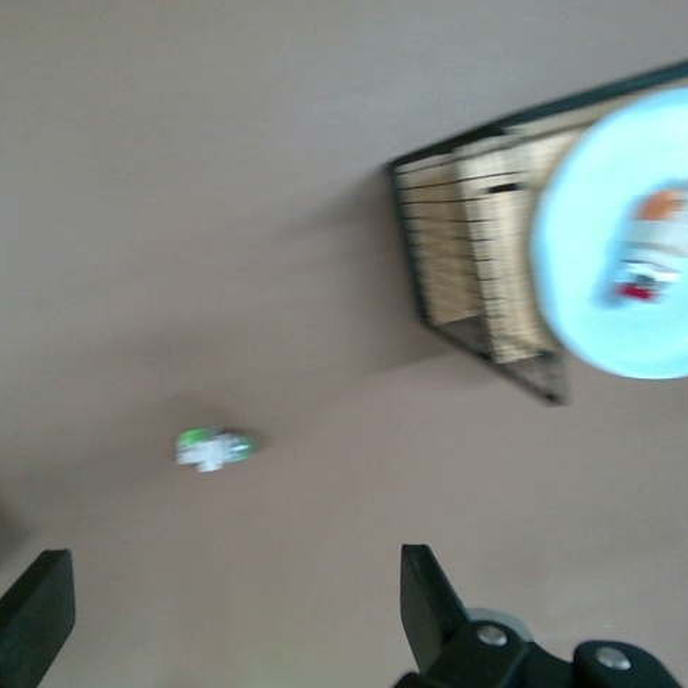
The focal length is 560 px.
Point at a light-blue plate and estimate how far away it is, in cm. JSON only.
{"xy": [670, 136], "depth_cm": 33.7}
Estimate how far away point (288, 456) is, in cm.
57.6
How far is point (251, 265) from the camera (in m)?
0.524
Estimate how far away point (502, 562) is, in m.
0.623
